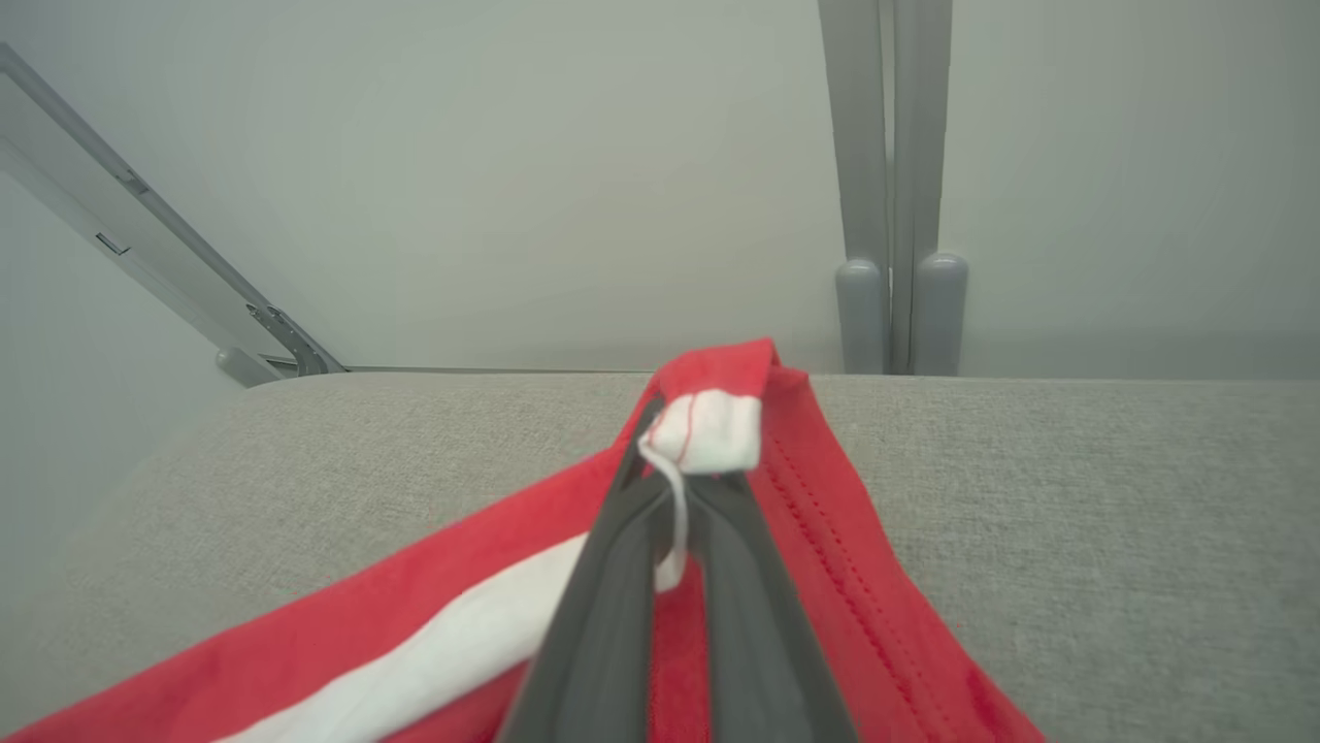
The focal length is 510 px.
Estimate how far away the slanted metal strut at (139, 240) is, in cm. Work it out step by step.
Actual size ≈ 11.4 cm
Opposite edges: (117, 264), (171, 208)
Apparent size = √((171 - 117)² + (264 - 208)²) = 78 px
Depth = focal length × actual size / apparent size = 510 × 11.4 / 78 = 74.5 cm
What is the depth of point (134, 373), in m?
0.71
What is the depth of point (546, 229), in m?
0.53
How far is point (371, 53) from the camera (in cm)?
44.2
